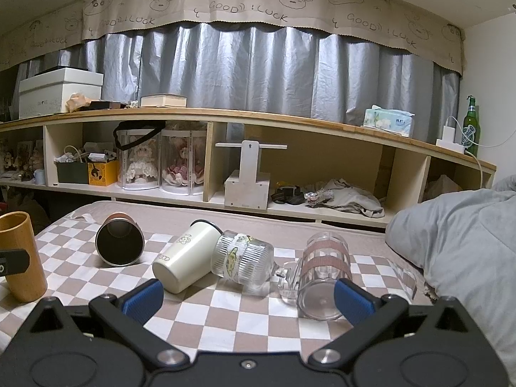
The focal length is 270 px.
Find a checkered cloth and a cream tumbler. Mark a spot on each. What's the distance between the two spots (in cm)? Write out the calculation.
Checkered cloth: pixel (210, 315), depth ≈ 33.3 cm
Cream tumbler: pixel (186, 261), depth ≈ 36.2 cm
Offset in the image plane ≈ 7.9 cm
Depth offset = 36.2 − 33.3 = 2.9 cm
Total distance = √(offset in the image plane² + depth offset²) = √(7.9² + 2.9²) = 8.4 cm
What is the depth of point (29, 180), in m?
0.912
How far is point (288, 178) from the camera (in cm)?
103.0
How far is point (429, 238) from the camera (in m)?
0.555
